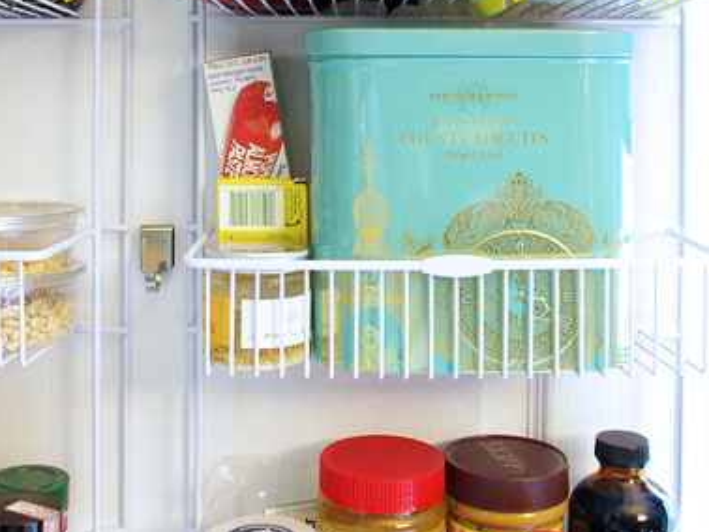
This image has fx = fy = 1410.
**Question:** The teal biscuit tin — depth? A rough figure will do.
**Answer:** 91 cm

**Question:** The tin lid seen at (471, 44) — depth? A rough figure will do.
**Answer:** 91 cm

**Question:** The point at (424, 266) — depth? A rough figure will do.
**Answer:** 88 cm

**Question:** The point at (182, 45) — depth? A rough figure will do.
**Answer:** 102 cm

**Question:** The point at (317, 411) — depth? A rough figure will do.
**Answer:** 102 cm

